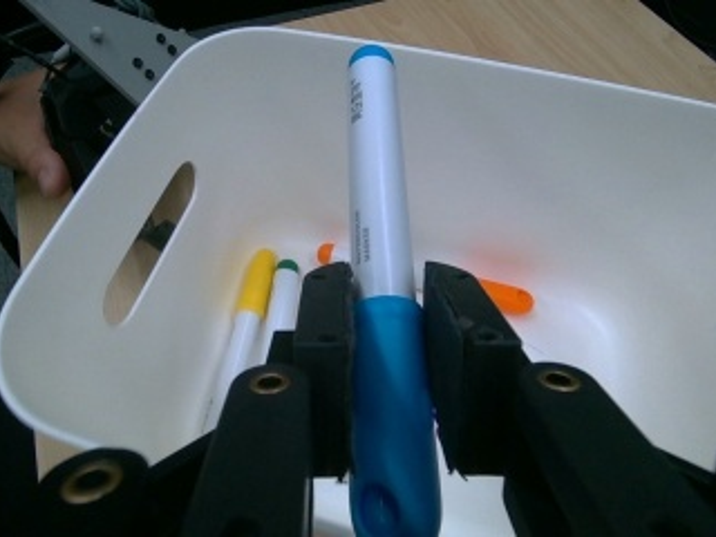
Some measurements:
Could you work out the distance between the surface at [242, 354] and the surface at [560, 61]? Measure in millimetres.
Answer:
It's about 387 millimetres.
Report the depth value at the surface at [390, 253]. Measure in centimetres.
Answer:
9.7 centimetres or so.
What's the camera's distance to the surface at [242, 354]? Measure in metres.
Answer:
0.269 metres.
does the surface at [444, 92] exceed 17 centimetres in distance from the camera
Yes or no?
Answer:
Yes
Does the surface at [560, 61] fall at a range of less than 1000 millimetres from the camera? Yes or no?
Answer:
Yes
